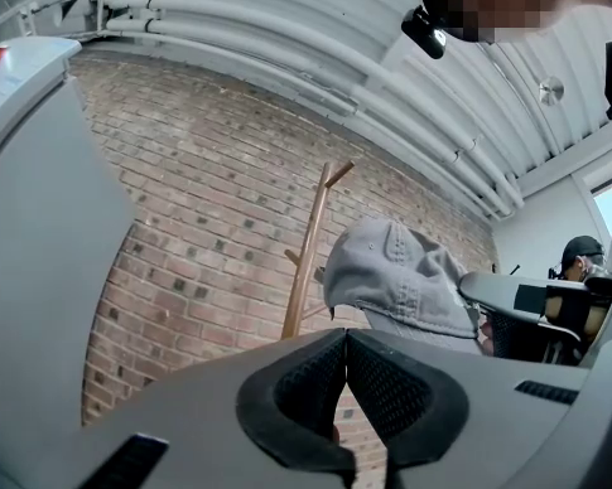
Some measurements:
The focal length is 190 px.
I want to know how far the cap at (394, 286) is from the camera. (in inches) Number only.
4.6

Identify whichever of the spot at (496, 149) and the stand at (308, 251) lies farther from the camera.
spot at (496, 149)

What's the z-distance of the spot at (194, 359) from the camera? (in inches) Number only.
21.3

